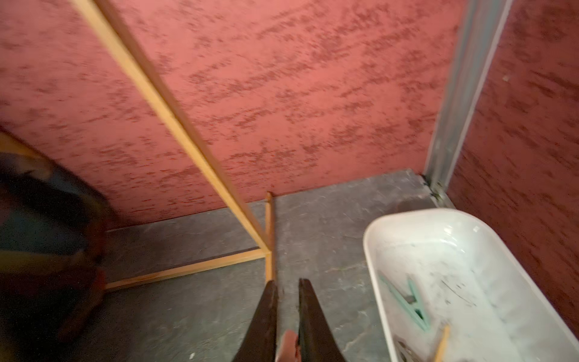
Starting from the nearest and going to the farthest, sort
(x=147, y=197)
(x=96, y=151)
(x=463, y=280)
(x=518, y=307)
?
(x=518, y=307) < (x=463, y=280) < (x=96, y=151) < (x=147, y=197)

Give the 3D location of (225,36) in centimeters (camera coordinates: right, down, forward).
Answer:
(-8.5, -18.5, 28.6)

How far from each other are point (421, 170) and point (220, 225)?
1.568 ft

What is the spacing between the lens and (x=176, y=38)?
28.7 centimetres

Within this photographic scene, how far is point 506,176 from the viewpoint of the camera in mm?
288

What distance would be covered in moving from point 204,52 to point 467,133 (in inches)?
17.57

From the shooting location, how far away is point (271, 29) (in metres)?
0.281

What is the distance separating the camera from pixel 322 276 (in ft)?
1.145

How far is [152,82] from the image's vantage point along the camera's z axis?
7.04 inches

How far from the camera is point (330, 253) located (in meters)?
0.373

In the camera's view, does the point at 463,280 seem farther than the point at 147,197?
No

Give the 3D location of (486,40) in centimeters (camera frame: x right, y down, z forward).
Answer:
(26.2, -16.5, 26.3)

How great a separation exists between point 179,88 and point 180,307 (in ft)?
1.208

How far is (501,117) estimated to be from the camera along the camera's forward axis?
0.280m

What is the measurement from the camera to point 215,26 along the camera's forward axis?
0.278m

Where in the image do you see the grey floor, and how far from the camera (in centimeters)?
(329, 239), 39.3 centimeters

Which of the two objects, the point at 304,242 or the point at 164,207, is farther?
the point at 164,207

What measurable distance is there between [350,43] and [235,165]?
29.6 centimetres
